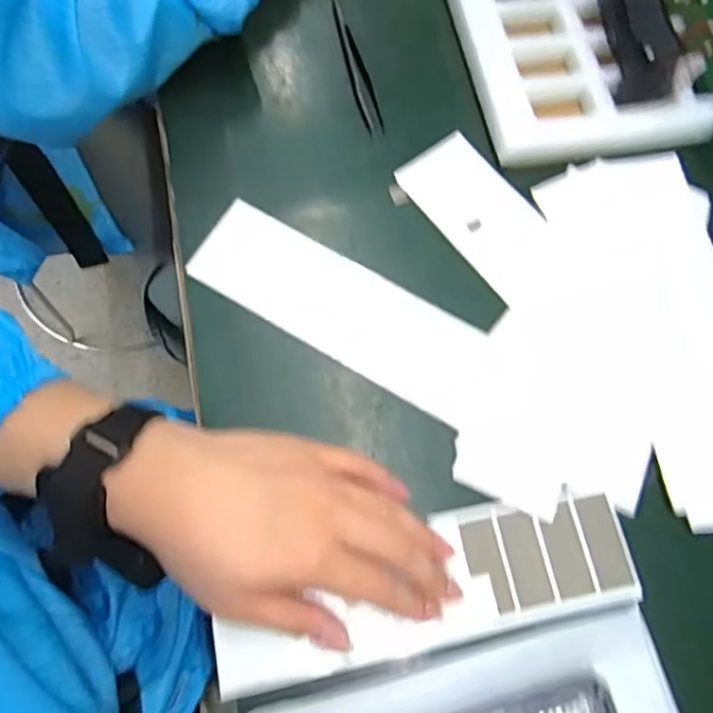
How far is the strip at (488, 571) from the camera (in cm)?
33.4
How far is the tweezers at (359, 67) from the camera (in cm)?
45.2
